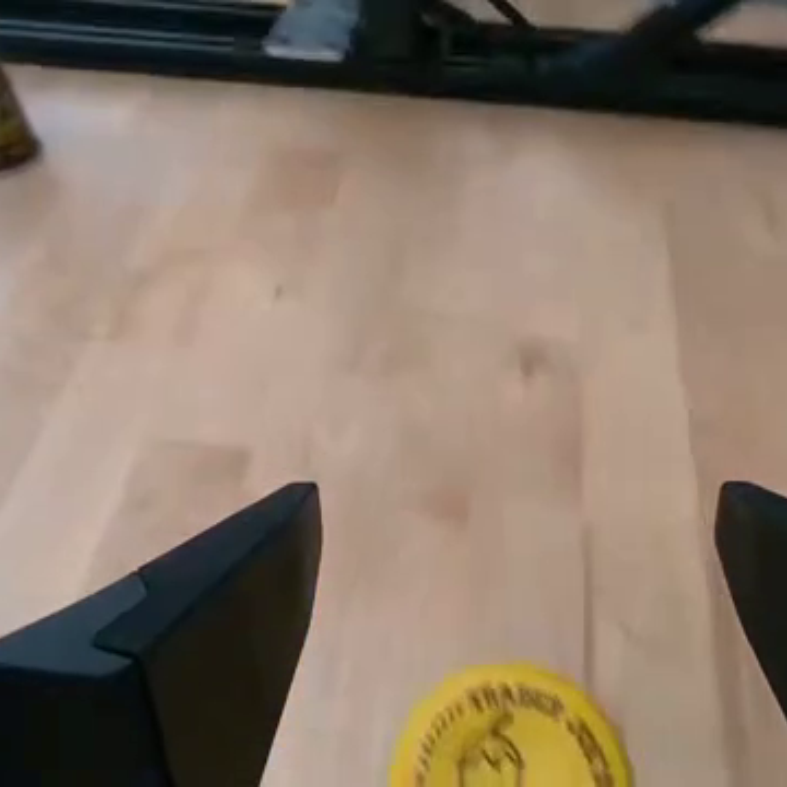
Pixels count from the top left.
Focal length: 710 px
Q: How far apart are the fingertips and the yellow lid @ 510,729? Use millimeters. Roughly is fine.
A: 52 millimeters
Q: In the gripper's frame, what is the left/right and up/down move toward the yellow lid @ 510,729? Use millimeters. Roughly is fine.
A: 2 millimeters right, 51 millimeters down
